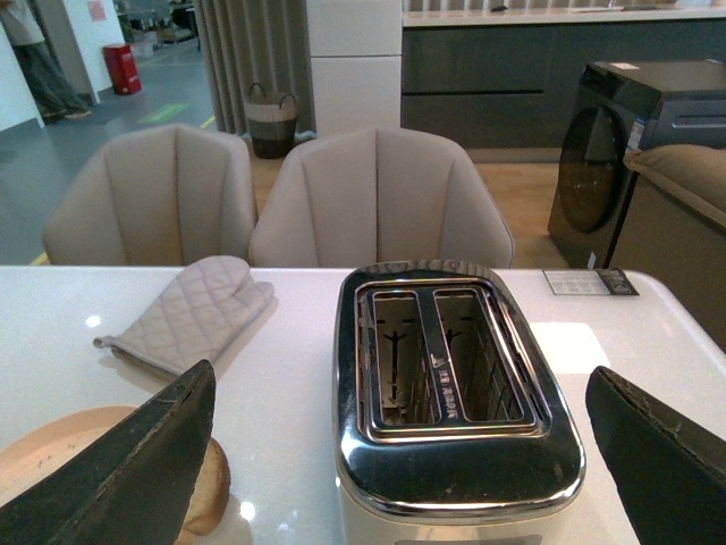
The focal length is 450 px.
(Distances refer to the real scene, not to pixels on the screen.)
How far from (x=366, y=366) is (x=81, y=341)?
51.2cm

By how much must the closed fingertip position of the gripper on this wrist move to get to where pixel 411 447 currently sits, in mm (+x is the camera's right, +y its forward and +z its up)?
(21, 166, -78)

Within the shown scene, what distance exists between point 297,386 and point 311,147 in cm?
51.6

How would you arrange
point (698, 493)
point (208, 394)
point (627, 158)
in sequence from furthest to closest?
1. point (627, 158)
2. point (208, 394)
3. point (698, 493)

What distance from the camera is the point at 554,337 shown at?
24.86 inches

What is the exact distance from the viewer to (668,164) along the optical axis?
1415 millimetres

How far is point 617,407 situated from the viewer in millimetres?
89

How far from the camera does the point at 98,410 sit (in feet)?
1.610

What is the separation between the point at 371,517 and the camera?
24.8 centimetres

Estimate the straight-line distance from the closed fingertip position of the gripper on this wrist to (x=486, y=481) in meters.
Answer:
0.185

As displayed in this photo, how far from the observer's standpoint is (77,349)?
0.623m

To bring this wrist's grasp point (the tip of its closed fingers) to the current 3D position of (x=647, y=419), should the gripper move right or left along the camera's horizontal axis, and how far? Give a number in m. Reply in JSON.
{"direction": "right", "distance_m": 0.043}

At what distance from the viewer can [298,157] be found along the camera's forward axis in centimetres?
88.8

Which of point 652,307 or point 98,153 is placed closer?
point 652,307

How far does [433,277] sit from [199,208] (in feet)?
2.333

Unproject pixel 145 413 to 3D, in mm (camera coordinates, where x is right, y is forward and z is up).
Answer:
(-38, 79, -24)

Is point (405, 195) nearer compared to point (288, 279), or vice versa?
point (288, 279)

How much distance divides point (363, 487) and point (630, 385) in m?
0.192

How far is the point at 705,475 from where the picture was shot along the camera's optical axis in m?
0.070

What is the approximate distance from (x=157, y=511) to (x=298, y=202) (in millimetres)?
831

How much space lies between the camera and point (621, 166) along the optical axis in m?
1.716

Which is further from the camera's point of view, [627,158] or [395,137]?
[627,158]

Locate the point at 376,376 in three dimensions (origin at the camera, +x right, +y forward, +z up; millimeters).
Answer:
(9, 312, -68)

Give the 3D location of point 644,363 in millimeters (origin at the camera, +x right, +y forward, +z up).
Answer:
(370, 587, -113)

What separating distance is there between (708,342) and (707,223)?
33.67 inches

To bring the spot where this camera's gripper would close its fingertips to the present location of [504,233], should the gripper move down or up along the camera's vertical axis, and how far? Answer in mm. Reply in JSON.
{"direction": "up", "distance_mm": 107}

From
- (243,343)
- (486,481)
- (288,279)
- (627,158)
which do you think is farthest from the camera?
(627,158)
